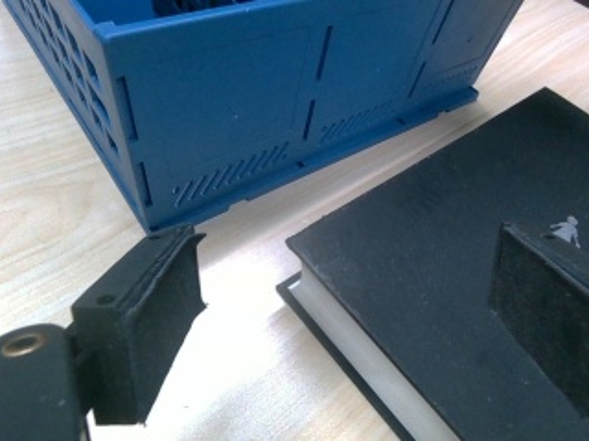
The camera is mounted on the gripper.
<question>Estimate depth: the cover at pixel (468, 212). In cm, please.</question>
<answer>around 17.0 cm</answer>
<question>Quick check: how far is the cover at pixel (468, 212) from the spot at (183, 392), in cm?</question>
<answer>around 13.5 cm</answer>
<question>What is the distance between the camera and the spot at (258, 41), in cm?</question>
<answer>around 13.9 cm</answer>
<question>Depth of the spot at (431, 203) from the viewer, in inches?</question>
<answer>around 6.6 in</answer>
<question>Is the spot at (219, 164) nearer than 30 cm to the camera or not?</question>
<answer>yep</answer>
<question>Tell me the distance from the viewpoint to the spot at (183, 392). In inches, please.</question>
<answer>around 5.7 in</answer>
